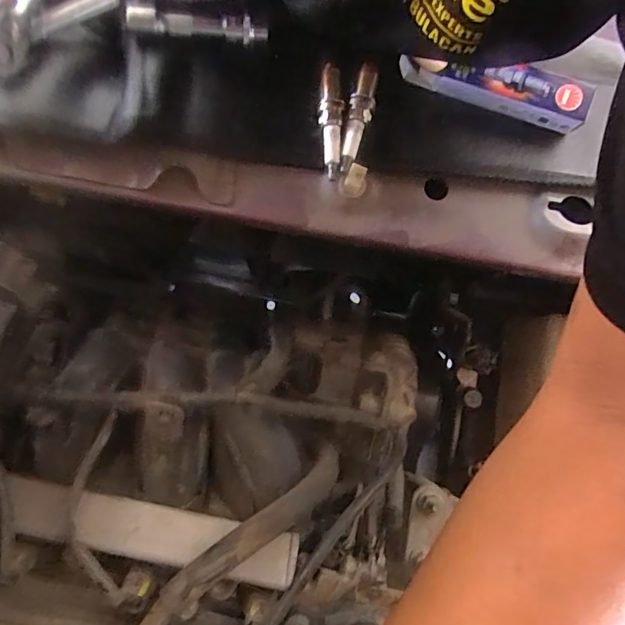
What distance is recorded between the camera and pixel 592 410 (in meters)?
0.22

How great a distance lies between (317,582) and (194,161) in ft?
0.99

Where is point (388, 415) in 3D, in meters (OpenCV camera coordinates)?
(0.058, 0.079, 0.390)

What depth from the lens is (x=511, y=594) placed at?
0.686ft

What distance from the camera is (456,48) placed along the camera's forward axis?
10.07 inches

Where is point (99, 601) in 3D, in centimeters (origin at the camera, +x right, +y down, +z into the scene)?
(-14.9, 20.0, 34.2)

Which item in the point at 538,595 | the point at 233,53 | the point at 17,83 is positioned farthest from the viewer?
the point at 233,53

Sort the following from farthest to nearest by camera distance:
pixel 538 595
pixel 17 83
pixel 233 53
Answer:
pixel 233 53 > pixel 17 83 > pixel 538 595

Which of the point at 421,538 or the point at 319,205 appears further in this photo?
the point at 421,538

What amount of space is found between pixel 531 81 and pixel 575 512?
0.832ft

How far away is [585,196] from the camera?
32.2 centimetres

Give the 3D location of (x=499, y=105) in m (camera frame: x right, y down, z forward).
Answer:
(0.125, -0.140, 0.330)

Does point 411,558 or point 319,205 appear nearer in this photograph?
point 319,205

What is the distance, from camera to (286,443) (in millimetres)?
365

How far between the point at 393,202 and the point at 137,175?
169 millimetres

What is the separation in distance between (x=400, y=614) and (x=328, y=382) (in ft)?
0.66

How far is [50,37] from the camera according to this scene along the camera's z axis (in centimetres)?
31.2

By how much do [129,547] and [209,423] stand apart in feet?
0.31

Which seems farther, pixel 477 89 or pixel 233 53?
pixel 233 53

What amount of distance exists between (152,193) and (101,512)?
0.687 ft

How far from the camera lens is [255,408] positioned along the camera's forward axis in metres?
0.35

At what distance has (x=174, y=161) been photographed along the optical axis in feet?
1.02

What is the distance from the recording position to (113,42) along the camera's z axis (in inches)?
13.14
